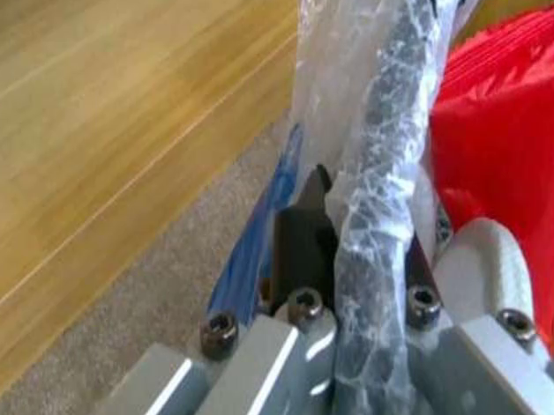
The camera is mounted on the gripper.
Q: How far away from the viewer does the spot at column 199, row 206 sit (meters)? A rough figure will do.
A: It's roughly 0.44 meters from the lens.
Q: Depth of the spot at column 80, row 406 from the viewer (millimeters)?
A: It's roughly 359 millimeters from the lens.
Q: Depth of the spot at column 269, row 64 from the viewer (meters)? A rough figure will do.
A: Looks like 0.42 meters.
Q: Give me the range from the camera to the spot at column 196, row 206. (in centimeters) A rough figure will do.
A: I'd say 44 centimeters.
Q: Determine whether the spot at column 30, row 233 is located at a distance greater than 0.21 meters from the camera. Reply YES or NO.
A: YES
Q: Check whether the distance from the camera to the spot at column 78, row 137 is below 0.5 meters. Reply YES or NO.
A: YES
